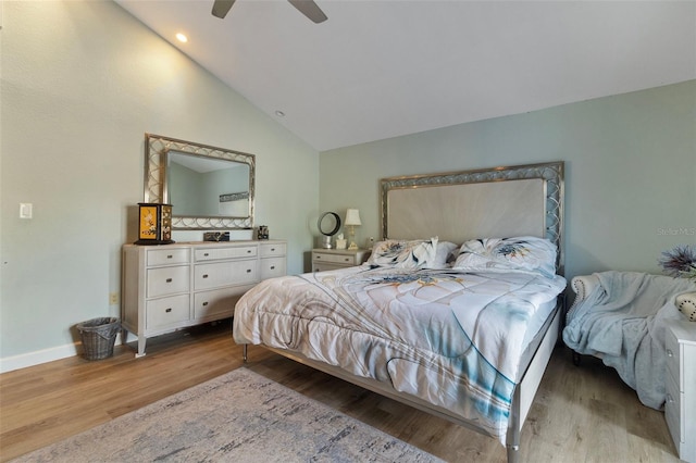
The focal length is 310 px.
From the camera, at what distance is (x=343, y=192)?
459cm

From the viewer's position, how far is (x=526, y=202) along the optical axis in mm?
3098

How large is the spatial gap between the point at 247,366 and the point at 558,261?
9.66ft

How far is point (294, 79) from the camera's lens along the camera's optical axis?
3.33 metres

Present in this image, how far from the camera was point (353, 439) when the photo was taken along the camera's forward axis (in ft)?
5.12

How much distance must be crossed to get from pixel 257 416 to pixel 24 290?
2.21 meters

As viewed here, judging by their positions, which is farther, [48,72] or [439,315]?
[48,72]

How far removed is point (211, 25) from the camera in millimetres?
2857

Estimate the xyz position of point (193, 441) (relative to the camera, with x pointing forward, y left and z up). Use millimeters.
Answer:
(1533, 773, -1050)

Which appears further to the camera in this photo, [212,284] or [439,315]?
[212,284]

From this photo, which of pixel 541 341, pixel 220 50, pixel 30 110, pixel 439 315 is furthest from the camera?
pixel 220 50

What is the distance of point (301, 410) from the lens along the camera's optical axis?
1.81m

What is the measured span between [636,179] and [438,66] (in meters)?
1.96

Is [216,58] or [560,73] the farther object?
[216,58]

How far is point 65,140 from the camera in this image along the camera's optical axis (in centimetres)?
257

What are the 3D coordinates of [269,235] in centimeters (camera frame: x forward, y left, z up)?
(412, 106, -5)

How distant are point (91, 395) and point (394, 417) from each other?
1.93m

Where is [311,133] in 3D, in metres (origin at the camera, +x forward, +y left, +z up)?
(4.38, 0.52, 1.40)

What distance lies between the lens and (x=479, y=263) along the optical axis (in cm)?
283

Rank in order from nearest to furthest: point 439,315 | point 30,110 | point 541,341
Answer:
point 439,315, point 541,341, point 30,110

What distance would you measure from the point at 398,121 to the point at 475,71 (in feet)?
3.60

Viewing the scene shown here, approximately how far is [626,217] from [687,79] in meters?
1.15

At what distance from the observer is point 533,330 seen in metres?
1.60
